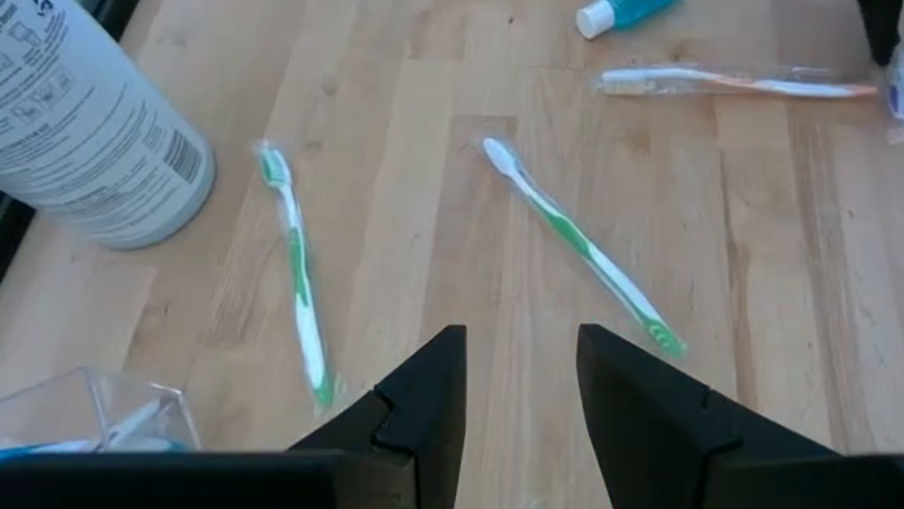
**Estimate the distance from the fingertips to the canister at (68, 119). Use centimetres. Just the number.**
28

